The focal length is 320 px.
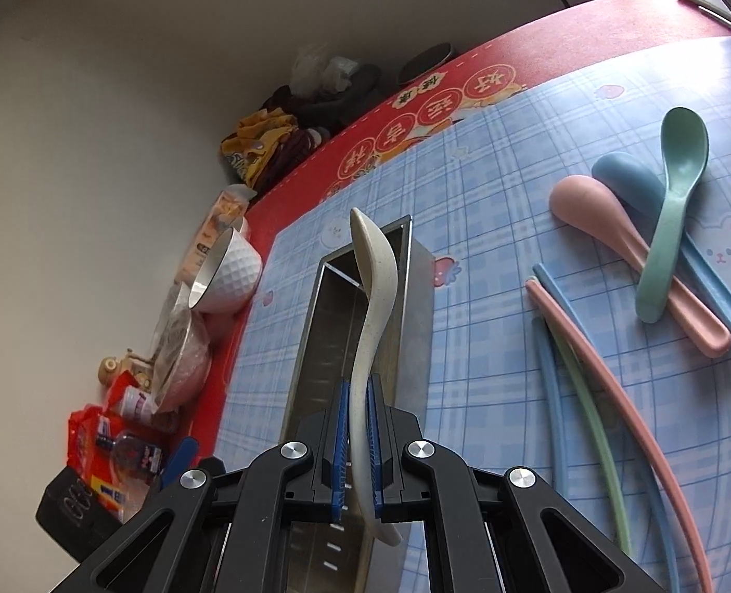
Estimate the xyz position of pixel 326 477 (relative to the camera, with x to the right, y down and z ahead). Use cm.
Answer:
(-0.9, 4.3, 6.8)

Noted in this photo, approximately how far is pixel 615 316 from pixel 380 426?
128 mm

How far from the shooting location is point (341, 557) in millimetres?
160

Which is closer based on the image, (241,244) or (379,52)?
(241,244)

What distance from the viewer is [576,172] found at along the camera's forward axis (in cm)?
17.0

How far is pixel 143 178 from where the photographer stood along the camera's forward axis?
71.9 centimetres

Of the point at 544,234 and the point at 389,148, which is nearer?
the point at 544,234

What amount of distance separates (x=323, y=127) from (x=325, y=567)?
39.90 inches

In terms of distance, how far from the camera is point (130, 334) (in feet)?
2.04

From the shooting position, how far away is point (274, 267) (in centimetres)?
45.1

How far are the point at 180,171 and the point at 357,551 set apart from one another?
1023 millimetres

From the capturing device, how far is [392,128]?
0.39 meters

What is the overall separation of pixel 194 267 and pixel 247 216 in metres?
0.18

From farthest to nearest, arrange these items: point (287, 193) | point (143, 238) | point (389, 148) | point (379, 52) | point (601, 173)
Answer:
point (379, 52) → point (143, 238) → point (287, 193) → point (389, 148) → point (601, 173)

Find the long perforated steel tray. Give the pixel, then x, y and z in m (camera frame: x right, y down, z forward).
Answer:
(416, 300), at (0.031, 0.002, 0.192)

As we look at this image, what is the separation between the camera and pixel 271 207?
61.6 cm

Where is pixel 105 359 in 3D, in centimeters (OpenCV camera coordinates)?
(-55.4, 12.8, 51.2)

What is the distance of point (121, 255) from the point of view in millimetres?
644

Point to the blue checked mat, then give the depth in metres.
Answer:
(490, 225), 0.207 metres
